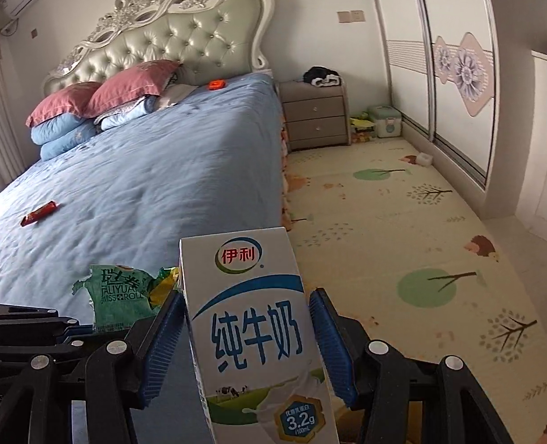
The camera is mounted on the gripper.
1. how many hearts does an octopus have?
Three
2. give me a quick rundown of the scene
This is a bedroom with a large bed on the left, a tufted cream headboard, pink and blue pillows and a blue cover. A nightstand and a white wardrobe stand toward the back, and the pale floor covering has tree and leaf prints. In the foreground a black two-finger gripper is around a white and blue carton, with a green crinkly packet just behind it on the left.
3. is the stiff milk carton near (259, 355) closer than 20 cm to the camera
Yes.
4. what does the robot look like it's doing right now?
It seems to be gripping a carton and holding it up beside a bed.
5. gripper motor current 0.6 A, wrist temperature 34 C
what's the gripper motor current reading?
0.6 A
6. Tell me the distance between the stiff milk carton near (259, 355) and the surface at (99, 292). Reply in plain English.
distance from the stiff milk carton near (259, 355) to the surface at (99, 292) is roughly 11.4 cm
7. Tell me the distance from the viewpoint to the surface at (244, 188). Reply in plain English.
Relative to the camera, the surface at (244, 188) sits at a depth of 50.7 cm.
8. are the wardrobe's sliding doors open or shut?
They look shut.
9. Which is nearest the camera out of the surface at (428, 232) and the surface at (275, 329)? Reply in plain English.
Looking at the surface at (428, 232) and the surface at (275, 329), what sits nearer the lens is the surface at (275, 329).
